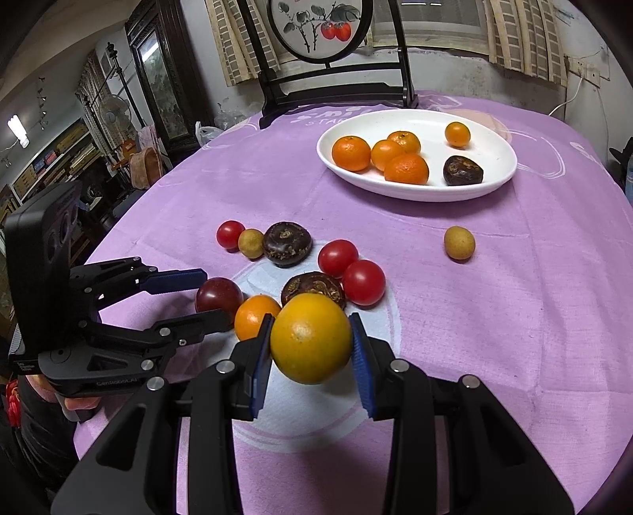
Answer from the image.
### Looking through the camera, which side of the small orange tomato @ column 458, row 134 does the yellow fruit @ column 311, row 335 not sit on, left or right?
right

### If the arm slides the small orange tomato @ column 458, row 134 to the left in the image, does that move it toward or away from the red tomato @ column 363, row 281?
toward

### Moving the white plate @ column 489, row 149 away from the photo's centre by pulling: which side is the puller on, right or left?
right

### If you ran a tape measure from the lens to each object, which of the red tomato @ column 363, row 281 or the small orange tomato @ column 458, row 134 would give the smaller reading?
the red tomato

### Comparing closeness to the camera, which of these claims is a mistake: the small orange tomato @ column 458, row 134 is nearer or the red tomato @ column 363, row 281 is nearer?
the small orange tomato is nearer

